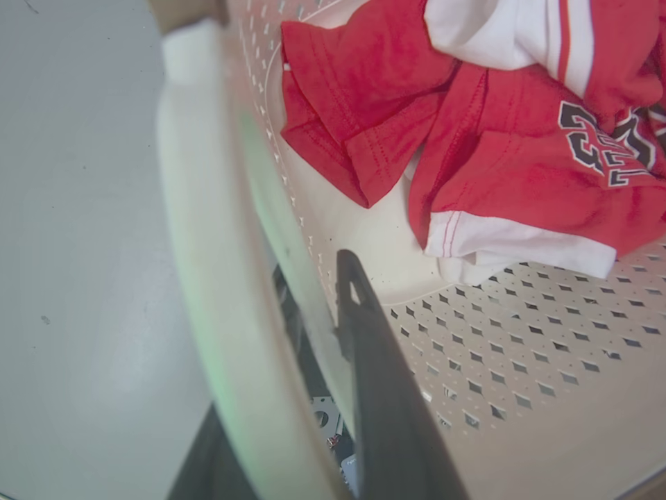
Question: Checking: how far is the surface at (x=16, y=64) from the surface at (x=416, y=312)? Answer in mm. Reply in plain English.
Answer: The surface at (x=416, y=312) lies at a distance from the surface at (x=16, y=64) of about 551 mm.

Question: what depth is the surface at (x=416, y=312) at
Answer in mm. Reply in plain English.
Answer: From where the picture was taken, the surface at (x=416, y=312) is about 248 mm away.

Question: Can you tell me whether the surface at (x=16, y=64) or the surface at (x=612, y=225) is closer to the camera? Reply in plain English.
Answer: Weighing the surface at (x=16, y=64) against the surface at (x=612, y=225) for camera distance, the nearer is the surface at (x=612, y=225).

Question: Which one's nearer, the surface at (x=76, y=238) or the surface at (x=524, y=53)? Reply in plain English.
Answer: Comparing how far the surface at (x=76, y=238) and the surface at (x=524, y=53) are from the camera, the nearer is the surface at (x=524, y=53).

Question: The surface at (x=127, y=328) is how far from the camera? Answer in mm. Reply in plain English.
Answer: Seen from the camera, the surface at (x=127, y=328) lies at a depth of 392 mm.

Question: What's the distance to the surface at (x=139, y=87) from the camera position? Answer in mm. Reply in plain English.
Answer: The distance from the camera to the surface at (x=139, y=87) is 428 mm.

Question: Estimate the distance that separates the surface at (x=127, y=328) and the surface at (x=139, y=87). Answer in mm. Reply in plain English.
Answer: The surface at (x=127, y=328) and the surface at (x=139, y=87) sit about 306 mm from each other.

